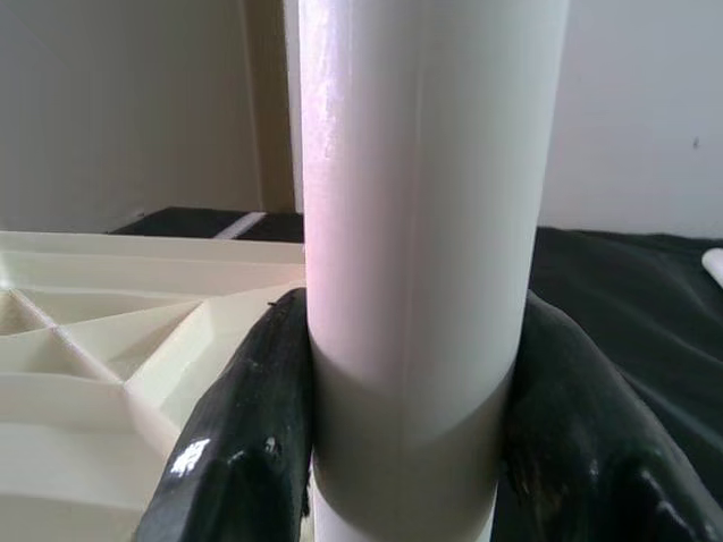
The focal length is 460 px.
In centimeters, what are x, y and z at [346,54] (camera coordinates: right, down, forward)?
(-0.2, -2.6, 5.6)

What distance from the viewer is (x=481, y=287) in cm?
6.1

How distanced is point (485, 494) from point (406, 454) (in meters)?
0.018

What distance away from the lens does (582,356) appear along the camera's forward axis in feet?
0.212

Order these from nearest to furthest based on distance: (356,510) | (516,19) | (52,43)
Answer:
(516,19), (356,510), (52,43)

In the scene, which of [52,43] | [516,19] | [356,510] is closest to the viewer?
[516,19]

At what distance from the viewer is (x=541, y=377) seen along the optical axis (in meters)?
0.064

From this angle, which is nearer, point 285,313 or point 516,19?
point 516,19

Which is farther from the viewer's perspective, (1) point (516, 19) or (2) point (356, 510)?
(2) point (356, 510)

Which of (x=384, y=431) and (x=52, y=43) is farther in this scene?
(x=52, y=43)

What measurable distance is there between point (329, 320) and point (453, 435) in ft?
0.081

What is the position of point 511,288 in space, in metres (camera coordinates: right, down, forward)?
(0.021, 0.002, 0.064)

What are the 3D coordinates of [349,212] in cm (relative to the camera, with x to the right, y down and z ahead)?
(-0.2, -0.8, 6.1)

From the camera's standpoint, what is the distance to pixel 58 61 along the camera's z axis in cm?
79.4

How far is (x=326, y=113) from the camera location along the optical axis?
0.060 metres

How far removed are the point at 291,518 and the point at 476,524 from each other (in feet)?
0.108

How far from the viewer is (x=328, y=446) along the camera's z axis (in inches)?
2.97

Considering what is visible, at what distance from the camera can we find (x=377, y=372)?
6.5cm

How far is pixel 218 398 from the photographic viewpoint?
0.062m

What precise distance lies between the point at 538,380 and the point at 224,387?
44 millimetres

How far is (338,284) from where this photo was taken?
0.063m

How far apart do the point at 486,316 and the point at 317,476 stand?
1.66 inches
